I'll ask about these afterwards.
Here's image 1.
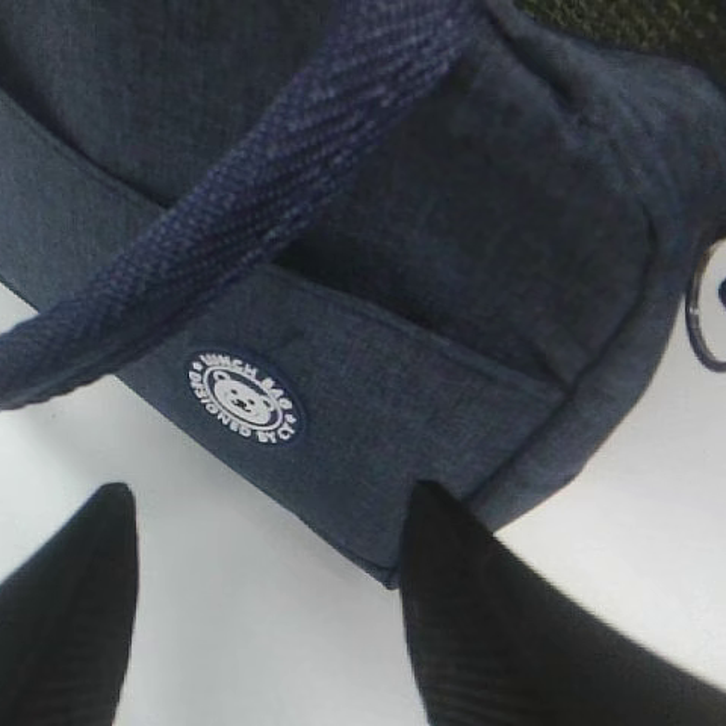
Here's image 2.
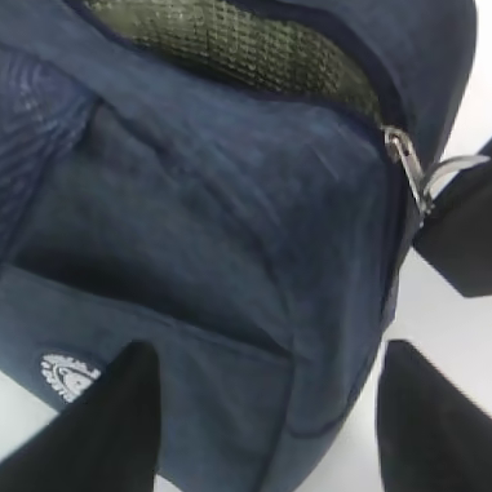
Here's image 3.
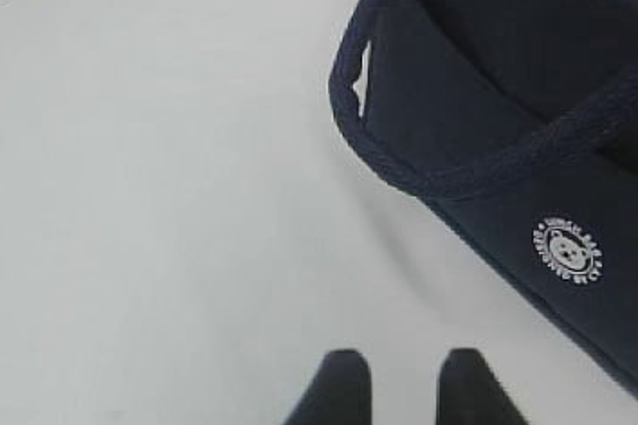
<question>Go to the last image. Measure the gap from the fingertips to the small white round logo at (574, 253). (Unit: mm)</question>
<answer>Approximately 271 mm.</answer>
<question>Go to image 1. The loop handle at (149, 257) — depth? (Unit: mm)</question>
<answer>That's 105 mm.</answer>
